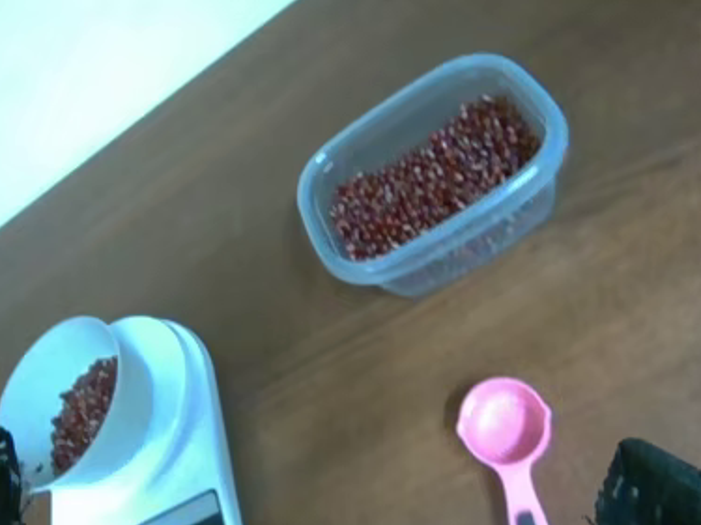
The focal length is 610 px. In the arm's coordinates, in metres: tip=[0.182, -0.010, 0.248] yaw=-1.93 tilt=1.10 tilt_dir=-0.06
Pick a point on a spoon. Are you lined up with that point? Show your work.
Spoon: pixel (511, 449)
Spot straight below the gripper: below the image
Gap right in the image ≈ -0.024 m
Gap up in the image ≈ 0.062 m
Image right, in the arm's axes = (cos(yaw), sin(yaw)) = (cos(-1.93), sin(-1.93)) = (-0.352, -0.936)
Image up, in the arm's axes = (-sin(yaw), cos(yaw)) = (0.936, -0.352)
Move = gap right × image right + gap up × image up = -0.024 × (-0.352, -0.936) + 0.062 × (0.936, -0.352) = (0.066, 0.001) m
New position = tip + move = (0.182, -0.010) + (0.066, 0.001) = (0.248, -0.009) m
Length of the move = √(0.066² + 0.001²) = 0.066 m
Lined up (within 0.02 m)? 0.066 ≥ 0.02, so no
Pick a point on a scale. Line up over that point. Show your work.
Scale: pixel (146, 486)
Spot straight below the gripper: below the image
Gap right in the image ≈ -0.266 m
Gap up in the image ≈ 0.066 m
Image right, in the arm's axes = (cos(yaw), sin(yaw)) = (cos(-1.93), sin(-1.93)) = (-0.352, -0.936)
Image up, in the arm's axes = (-sin(yaw), cos(yaw)) = (0.936, -0.352)
Move = gap right × image right + gap up × image up = -0.266 × (-0.352, -0.936) + 0.066 × (0.936, -0.352) = (0.155, 0.226) m
New position = tip + move = (0.182, -0.010) + (0.155, 0.226) = (0.337, 0.216) m
Length of the move = √(0.155² + 0.226²) = 0.274 m
Lined up already (within 0.02 m)? 0.274 ≥ 0.02, so no
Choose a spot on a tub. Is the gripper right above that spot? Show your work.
Tub: pixel (436, 169)
Spot straight below the gripper: below the image
Gap right in the image ≈ -0.037 m
Gap up in the image ≈ 0.238 m
Image right, in the arm's axes = (cos(yaw), sin(yaw)) = (cos(-1.93), sin(-1.93)) = (-0.352, -0.936)
Image up, in the arm's axes = (-sin(yaw), cos(yaw)) = (0.936, -0.352)
Move = gap right × image right + gap up × image up = -0.037 × (-0.352, -0.936) + 0.238 × (0.936, -0.352) = (0.236, -0.049) m
New position = tip + move = (0.182, -0.010) + (0.236, -0.049) = (0.418, -0.059) m
Length of the move = √(0.236² + (-0.049)²) = 0.241 m
Lined up (within 0.02 m)? 0.241 ≥ 0.02, so no
